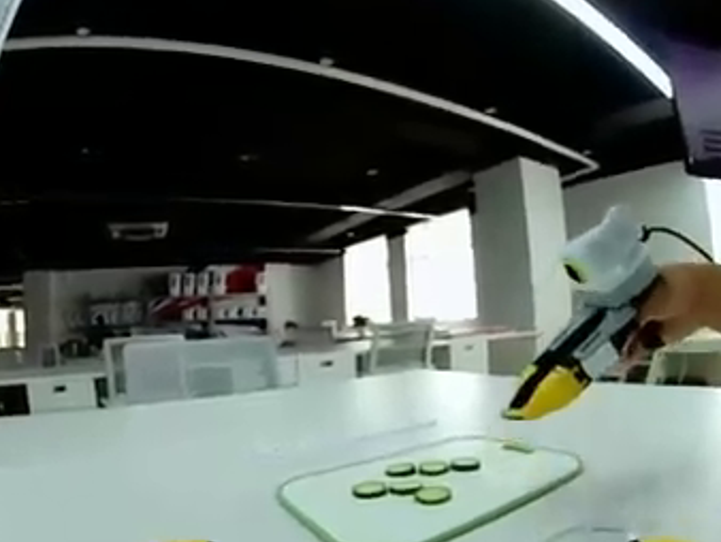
(1) For this image, determine the depth of the surface at (184, 372). Report lengths in m. No need to be exact.
Solution: 1.1 m
(2) For this image, determine the depth of the board seen at (517, 493). Report lengths in m. No need to be exact.
Solution: 0.3 m
(3) For this image, determine the depth of the surface at (598, 77). Report lengths in m. No need to be exact.
Solution: 3.1 m
(4) For this image, determine the depth of the surface at (286, 265). Report lengths in m. No need to be exact.
Solution: 6.2 m
(5) For this image, determine the depth of the surface at (97, 284). Report lengths in m. No need to be exact.
Solution: 5.6 m
(6) For this image, determine the depth of the surface at (216, 272). Report lengths in m. No need to be exact.
Solution: 6.0 m
(7) The surface at (291, 370) vs the surface at (146, 357): is the first one farther from the camera?
Solution: yes
(8) Estimate the real-world distance between the surface at (97, 284) and the surface at (146, 357). Report lengths in m. No need to be exact.
Solution: 5.6 m
